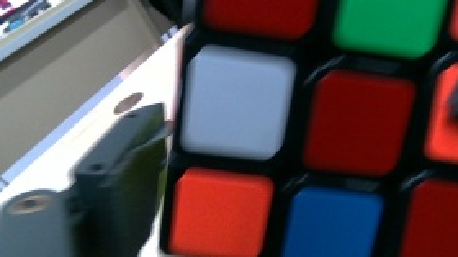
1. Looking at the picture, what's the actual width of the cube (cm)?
Measured across, the cube comes to 2.4 cm.
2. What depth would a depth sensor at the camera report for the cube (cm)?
The distance between the lens and the cube is 8.1 cm.
